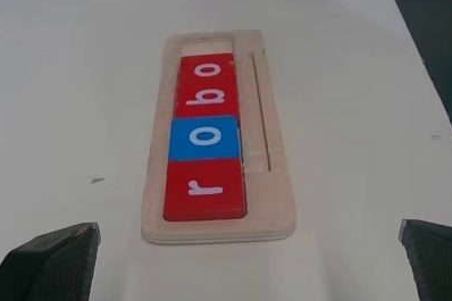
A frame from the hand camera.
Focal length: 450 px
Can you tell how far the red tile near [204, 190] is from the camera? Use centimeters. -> About 17.5cm from the camera.
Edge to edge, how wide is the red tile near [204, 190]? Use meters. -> Probably around 0.030m.
